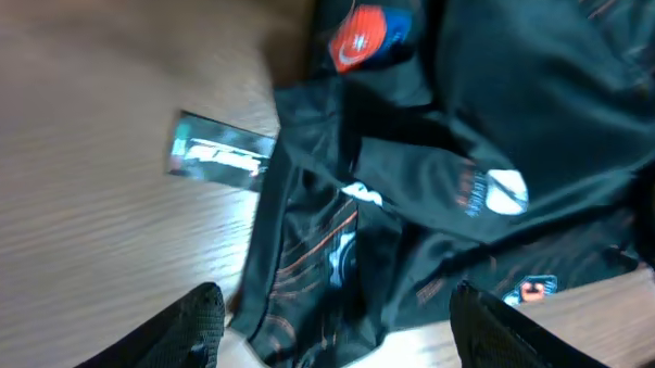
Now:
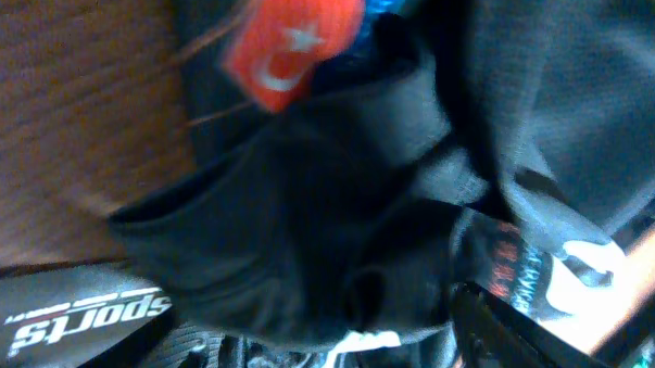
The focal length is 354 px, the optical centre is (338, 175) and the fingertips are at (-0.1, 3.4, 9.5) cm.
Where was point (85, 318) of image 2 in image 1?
[219, 155]
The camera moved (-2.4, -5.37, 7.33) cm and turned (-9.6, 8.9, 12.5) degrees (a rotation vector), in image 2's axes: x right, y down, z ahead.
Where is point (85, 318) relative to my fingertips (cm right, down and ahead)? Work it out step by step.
In image 1: (219, 155)
Lens distortion: small
With the camera's turn undone = (219, 155) rotated by (9.6, -8.9, -12.5) degrees = (143, 126)
Disparity in y = 126 - 318 = -192 px
Pixels from centre = 126 - 175 = -49 px
Depth = (focal length * move down - pixels from centre * move ahead) / disparity = (354 * (-5.37) - (-49) * 7.33) / (-192) = (-1900.98 - (-359.17)) / (-192) = -1541.81 / (-192) = 8.0 cm
Right of the camera = (x - centre x) * depth / focal length = (85 - 338) * 8.0 / 354 = -5.7 cm
Down from the camera = (y - centre y) * depth / focal length = (318 - 175) * 8.0 / 354 = 3.2 cm
From the fingertips = (right, down, depth) - fingertips = (-5.7, 3.2, 8.0) - (-0.1, 3.4, 9.5) = (-5.6, -0.2, -1.5) cm
Would the fingertips close on that exact spot? no
